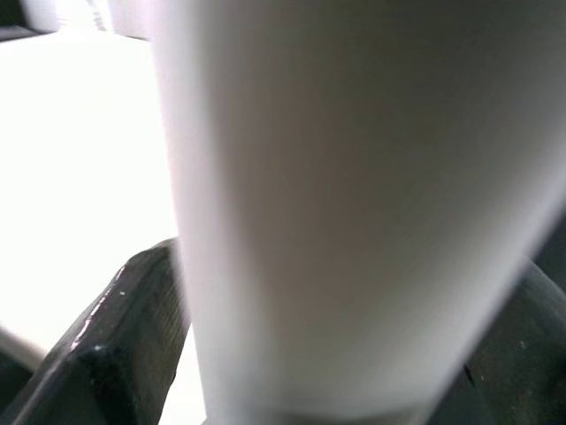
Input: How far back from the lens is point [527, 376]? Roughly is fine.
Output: around 6 centimeters
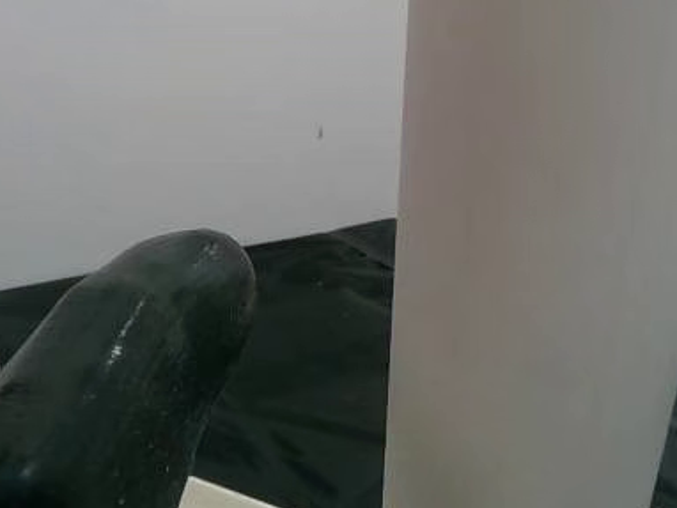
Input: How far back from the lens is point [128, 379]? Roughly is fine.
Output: around 7 centimeters
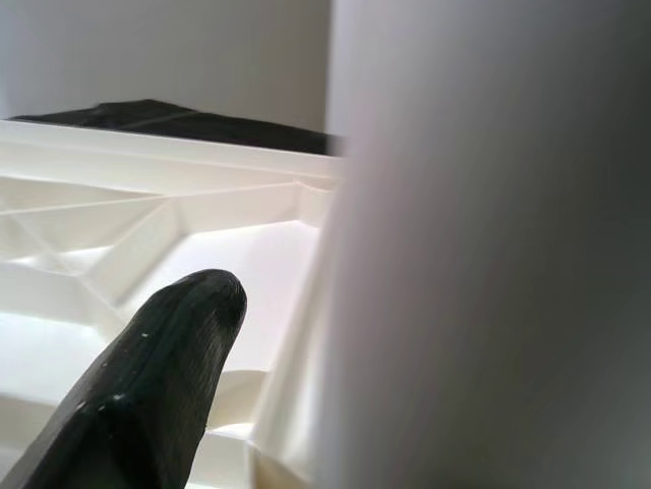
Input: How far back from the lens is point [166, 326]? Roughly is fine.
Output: around 7 centimeters
